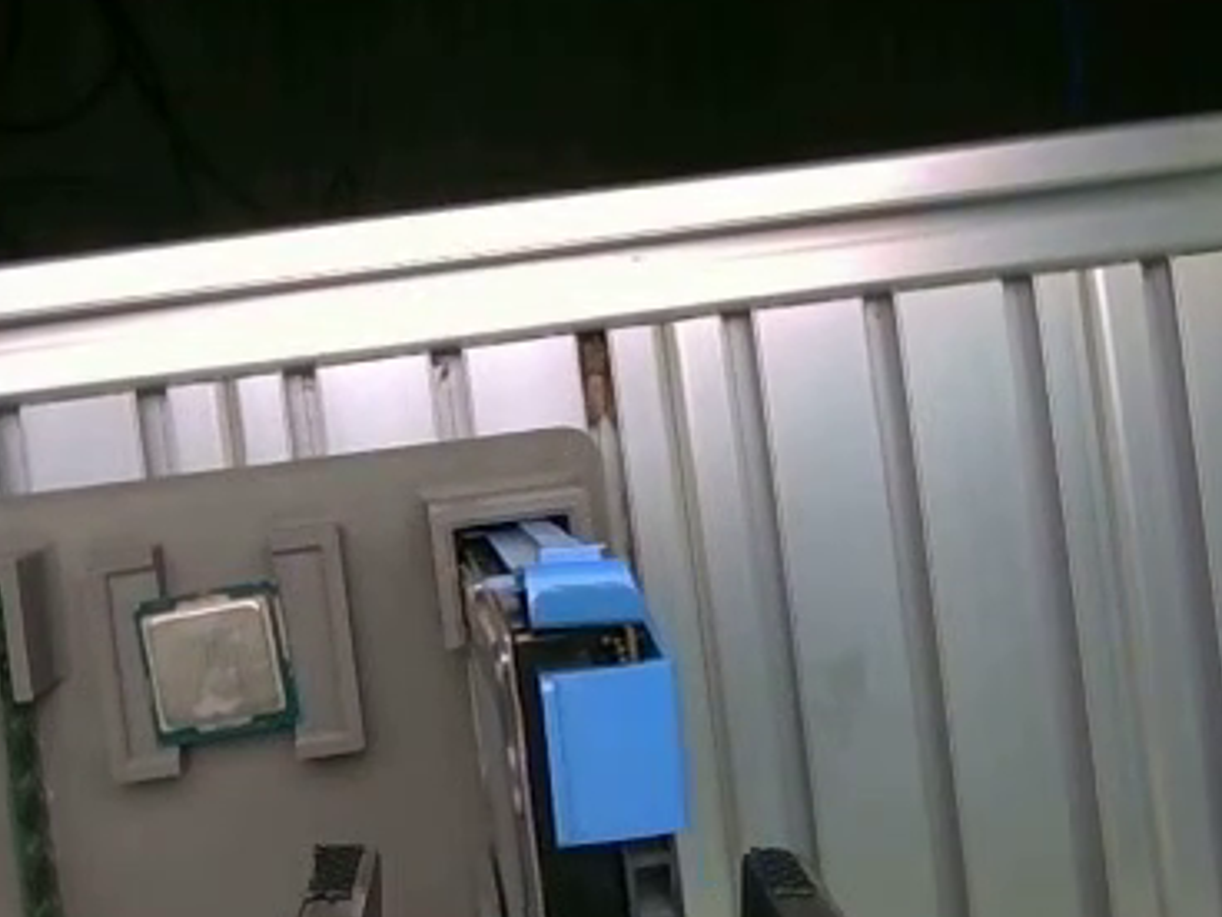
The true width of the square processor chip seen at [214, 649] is 0.04 m.
